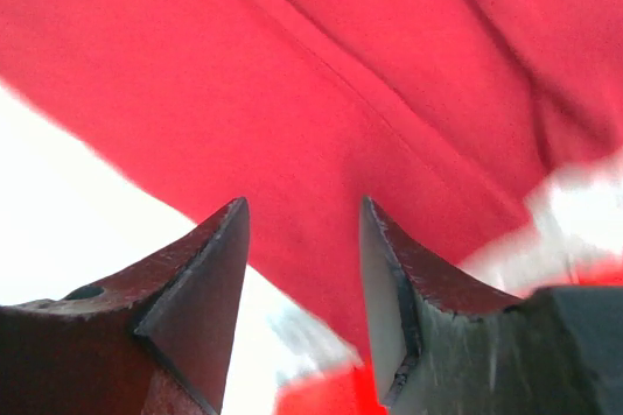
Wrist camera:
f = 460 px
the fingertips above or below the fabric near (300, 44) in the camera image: below
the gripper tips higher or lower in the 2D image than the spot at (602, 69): lower
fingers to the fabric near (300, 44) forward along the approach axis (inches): 3.9
